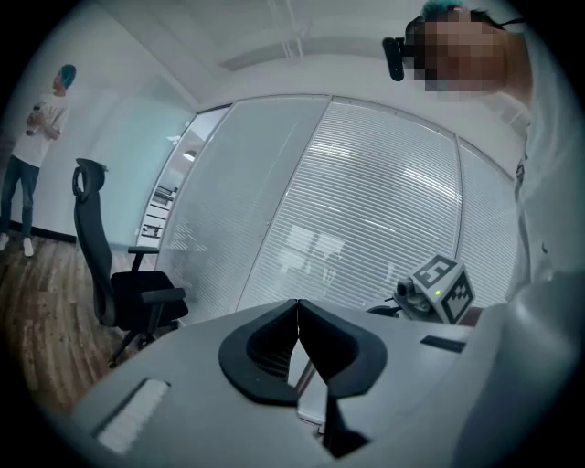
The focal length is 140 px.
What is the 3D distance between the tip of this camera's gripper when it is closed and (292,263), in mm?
649

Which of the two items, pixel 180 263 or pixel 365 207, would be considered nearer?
pixel 365 207

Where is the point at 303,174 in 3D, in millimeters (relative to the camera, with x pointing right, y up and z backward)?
(64, 369, -828)

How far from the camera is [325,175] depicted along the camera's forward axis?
0.790 metres

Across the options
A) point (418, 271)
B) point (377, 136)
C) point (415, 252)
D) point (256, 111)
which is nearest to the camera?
point (418, 271)

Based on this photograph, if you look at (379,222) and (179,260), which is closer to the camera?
(379,222)

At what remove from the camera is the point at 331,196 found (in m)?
0.758

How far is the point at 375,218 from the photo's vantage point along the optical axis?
0.677 meters

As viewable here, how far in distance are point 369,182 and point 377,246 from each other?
370 millimetres

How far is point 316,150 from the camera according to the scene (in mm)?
836

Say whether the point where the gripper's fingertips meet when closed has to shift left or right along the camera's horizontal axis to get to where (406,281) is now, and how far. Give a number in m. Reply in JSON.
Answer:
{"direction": "right", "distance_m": 0.168}

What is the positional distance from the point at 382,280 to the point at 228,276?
0.922 metres

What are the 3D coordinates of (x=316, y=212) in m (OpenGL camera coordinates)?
(0.130, 0.113, -0.765)

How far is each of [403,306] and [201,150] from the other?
185.1 centimetres

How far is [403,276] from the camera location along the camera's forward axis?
23.03 inches

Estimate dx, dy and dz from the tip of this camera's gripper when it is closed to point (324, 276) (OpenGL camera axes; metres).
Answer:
(0.151, -0.177, -0.583)

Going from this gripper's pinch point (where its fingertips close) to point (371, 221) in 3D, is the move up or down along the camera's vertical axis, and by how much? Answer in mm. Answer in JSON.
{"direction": "up", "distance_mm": 112}

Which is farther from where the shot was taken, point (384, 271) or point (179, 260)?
point (179, 260)

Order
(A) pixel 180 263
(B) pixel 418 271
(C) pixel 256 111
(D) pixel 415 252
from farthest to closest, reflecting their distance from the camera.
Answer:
1. (C) pixel 256 111
2. (A) pixel 180 263
3. (D) pixel 415 252
4. (B) pixel 418 271

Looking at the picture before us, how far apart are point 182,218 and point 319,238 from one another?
123.1 cm

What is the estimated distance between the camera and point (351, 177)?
74.8 cm

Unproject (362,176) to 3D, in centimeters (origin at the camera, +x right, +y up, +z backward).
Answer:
(40.5, 32.9, -73.2)

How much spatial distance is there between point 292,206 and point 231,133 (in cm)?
104.4

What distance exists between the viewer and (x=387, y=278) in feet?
1.997

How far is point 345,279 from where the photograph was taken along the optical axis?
663 mm

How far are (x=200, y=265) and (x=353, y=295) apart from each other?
1.062m

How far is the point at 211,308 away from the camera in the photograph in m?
0.844
